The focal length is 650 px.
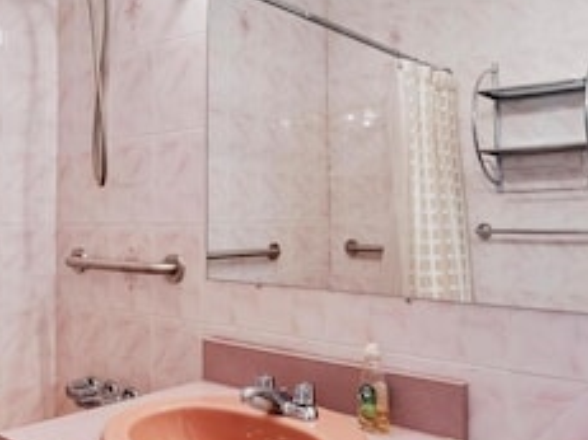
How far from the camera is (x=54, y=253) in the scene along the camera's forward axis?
75.0 inches

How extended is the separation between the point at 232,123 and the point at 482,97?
600 millimetres

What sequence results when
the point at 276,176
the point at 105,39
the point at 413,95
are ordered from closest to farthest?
1. the point at 413,95
2. the point at 276,176
3. the point at 105,39

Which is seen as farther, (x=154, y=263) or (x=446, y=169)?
(x=154, y=263)

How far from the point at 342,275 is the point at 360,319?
95 millimetres

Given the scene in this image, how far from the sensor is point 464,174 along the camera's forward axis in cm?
111

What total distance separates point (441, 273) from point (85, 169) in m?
1.12

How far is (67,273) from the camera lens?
6.13 feet

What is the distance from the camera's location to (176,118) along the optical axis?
5.13 feet

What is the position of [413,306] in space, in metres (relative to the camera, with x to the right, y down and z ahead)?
(0.21, 0.16, 1.15)

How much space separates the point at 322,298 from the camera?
1283 millimetres

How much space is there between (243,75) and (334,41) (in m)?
0.25

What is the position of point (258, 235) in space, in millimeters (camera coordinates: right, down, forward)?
(-79, 36, 1424)

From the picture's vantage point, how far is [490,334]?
105 centimetres

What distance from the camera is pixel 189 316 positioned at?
59.4 inches

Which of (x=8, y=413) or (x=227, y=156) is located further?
(x=8, y=413)

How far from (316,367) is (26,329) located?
3.27 ft

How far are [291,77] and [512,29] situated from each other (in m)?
0.49

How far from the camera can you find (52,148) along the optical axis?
191cm

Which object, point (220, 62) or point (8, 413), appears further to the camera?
point (8, 413)

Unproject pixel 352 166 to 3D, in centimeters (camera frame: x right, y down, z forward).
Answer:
(11, -10, 129)

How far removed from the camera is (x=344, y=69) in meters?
1.31

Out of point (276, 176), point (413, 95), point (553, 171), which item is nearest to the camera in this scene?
point (553, 171)
